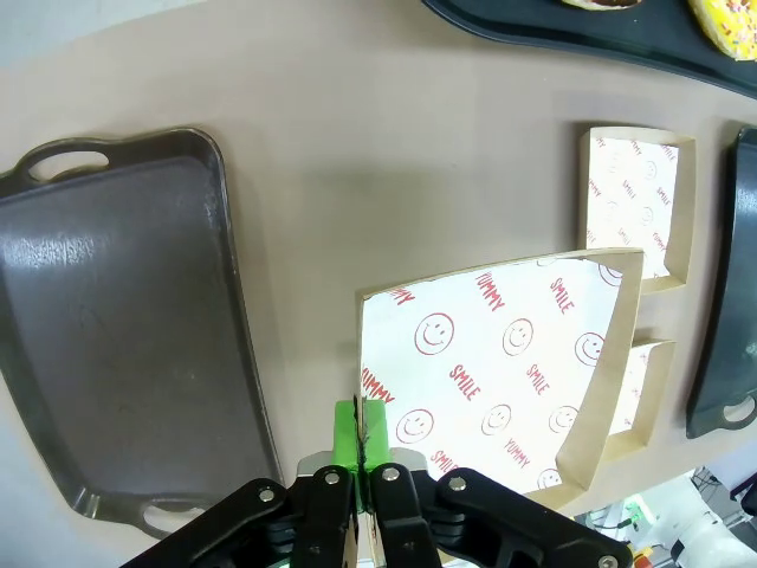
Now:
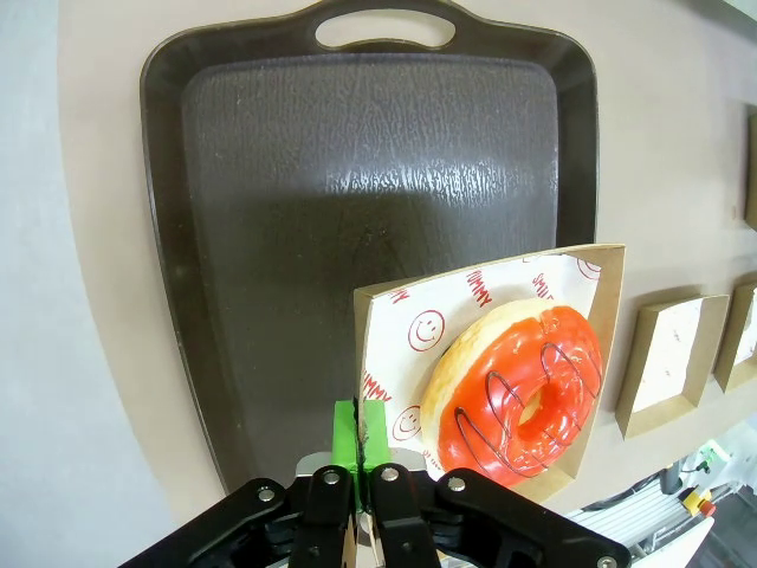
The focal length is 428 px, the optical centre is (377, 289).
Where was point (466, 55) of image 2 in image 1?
[127, 166]
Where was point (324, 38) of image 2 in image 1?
[44, 173]
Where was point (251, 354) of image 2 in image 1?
[46, 381]
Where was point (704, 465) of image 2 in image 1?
[630, 522]
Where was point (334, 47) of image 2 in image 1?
[48, 180]
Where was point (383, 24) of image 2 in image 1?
[73, 155]
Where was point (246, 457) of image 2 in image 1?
[62, 450]
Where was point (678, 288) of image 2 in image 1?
hidden
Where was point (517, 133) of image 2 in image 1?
[176, 224]
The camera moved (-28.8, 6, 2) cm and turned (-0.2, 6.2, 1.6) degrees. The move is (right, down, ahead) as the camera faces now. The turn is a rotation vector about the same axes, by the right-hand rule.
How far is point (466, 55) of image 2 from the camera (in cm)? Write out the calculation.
Same point in image 1: (127, 166)
Lens distortion: too large to triangulate
Depth by eye ≈ 24.6 cm
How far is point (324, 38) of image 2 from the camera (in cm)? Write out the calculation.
Same point in image 1: (44, 173)
Lens distortion: too large to triangulate
Depth by eye ≈ 22.6 cm
